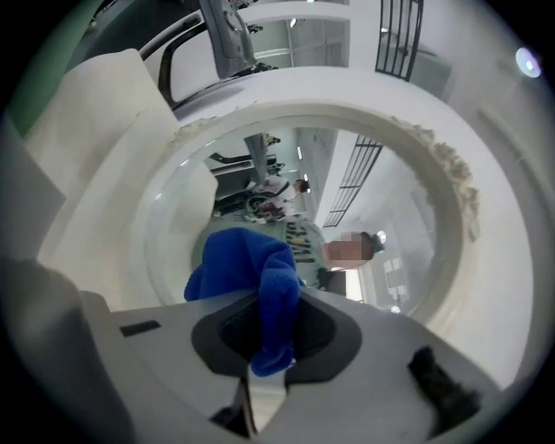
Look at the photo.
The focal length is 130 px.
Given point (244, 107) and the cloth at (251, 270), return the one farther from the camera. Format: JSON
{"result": "point (244, 107)"}

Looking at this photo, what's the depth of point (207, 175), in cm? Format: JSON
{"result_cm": 66.8}

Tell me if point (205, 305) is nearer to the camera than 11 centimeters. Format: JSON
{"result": true}

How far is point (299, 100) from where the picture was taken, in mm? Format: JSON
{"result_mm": 245}

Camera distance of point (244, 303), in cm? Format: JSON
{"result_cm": 7.4}

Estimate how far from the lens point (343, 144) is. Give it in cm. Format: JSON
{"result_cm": 234.3}

